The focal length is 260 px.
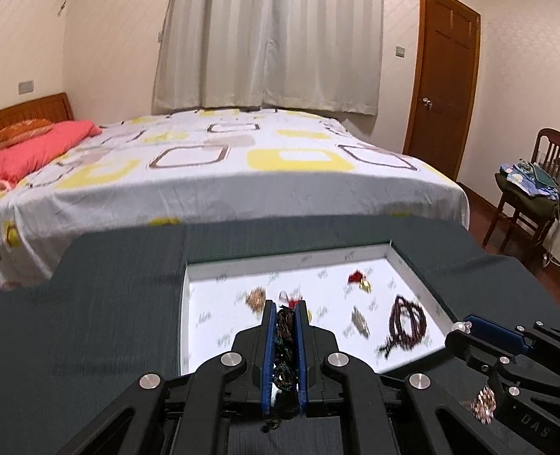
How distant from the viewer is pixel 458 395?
200mm

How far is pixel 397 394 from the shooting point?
5.9cm

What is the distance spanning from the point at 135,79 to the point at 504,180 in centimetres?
261.5

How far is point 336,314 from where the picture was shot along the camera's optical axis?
315 mm

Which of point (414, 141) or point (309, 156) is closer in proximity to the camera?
point (309, 156)

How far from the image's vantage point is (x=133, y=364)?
23.2cm

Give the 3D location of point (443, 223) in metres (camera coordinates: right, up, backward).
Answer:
(0.434, 0.018, -0.599)

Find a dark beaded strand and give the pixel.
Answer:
(284, 353)

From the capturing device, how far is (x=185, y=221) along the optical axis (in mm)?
546

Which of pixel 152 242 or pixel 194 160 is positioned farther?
pixel 194 160

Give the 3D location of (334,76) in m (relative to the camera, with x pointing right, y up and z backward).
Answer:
(0.381, 1.101, -1.639)

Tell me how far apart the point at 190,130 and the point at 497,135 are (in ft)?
8.529

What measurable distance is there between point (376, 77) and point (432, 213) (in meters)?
1.579

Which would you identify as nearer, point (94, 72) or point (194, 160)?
point (194, 160)

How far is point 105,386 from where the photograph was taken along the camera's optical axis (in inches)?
7.82

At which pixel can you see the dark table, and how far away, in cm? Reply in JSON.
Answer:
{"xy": [74, 331], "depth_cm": 25.0}

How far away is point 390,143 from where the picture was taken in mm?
2064

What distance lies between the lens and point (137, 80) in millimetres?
1513

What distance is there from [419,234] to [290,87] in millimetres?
1533
